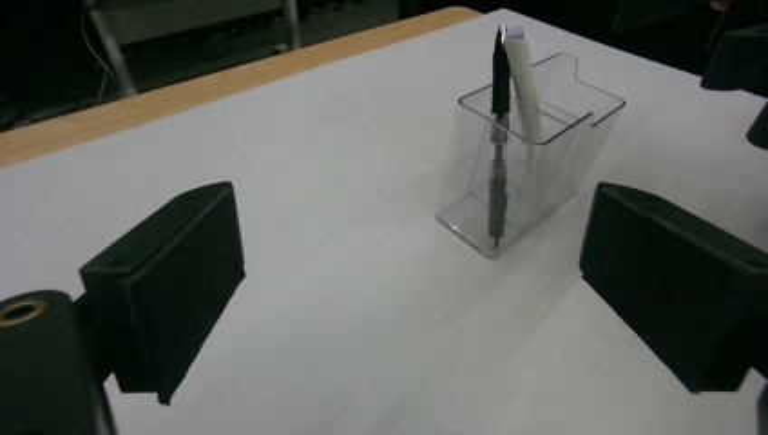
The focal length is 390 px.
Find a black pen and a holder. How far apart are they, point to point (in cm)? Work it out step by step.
Black pen: pixel (500, 104), depth: about 25.8 cm
Holder: pixel (582, 125), depth: about 24.0 cm
Difference in the image plane: about 4.8 cm
Depth difference = 25.8 - 24.0 = 1.8 cm
Total distance = sqrt(difference in the image plane^2 + depth difference^2) = sqrt(4.8^2 + 1.8^2) = 5.1 cm
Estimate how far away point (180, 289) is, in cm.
7.0
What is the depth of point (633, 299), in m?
0.074
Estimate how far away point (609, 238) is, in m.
0.080
